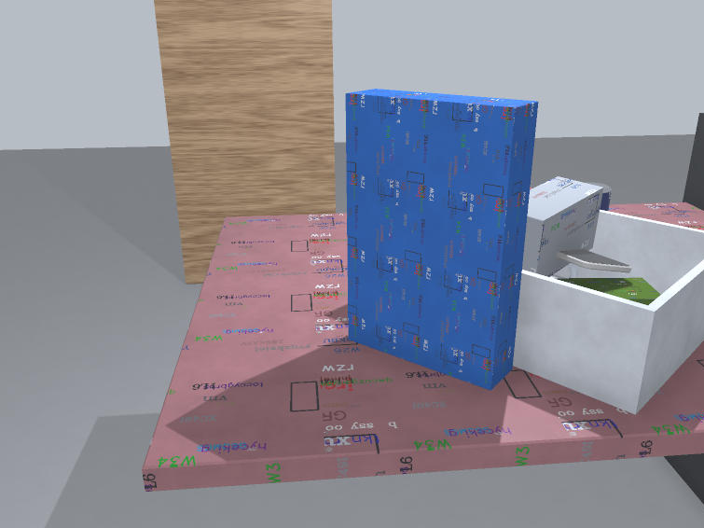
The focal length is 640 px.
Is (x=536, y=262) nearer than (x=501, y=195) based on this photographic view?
No

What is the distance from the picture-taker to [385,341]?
2.575 ft

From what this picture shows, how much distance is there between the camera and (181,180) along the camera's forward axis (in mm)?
2386

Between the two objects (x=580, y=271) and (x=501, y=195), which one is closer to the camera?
(x=501, y=195)

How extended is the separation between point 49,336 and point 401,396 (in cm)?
179.4

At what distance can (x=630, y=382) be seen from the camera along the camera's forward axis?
25.95 inches

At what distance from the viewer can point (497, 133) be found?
0.61 metres

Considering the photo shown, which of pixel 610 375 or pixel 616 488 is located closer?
pixel 610 375

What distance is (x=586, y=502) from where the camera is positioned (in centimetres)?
139.3

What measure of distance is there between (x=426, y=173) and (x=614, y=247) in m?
0.41

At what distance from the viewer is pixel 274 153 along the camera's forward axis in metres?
2.38

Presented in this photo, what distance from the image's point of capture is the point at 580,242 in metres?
0.85

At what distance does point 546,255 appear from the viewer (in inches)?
31.04

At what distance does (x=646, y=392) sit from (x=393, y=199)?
34.3 centimetres

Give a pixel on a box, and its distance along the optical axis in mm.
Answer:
(437, 227), 688 mm

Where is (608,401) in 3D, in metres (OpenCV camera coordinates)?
(0.277, 0.148, 0.683)

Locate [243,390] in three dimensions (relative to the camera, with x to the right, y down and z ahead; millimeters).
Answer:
(-122, 142, 716)

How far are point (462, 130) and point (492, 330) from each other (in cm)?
21.6
